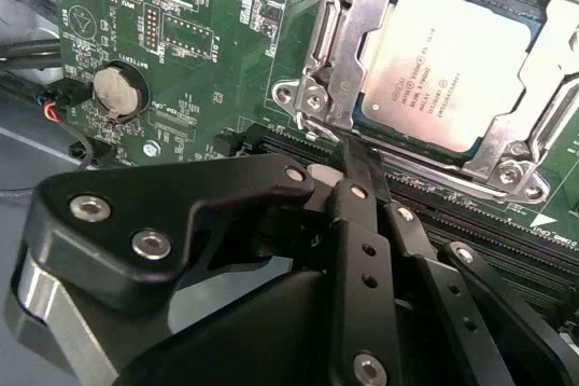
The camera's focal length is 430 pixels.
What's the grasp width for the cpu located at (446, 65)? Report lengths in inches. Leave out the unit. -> 1.8
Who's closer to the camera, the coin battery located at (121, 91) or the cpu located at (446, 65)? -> cpu
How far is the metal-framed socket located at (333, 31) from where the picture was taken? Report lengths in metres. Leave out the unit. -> 0.134
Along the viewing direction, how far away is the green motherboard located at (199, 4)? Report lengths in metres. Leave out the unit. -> 0.148
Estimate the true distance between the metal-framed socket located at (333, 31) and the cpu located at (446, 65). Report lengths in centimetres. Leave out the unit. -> 3.7
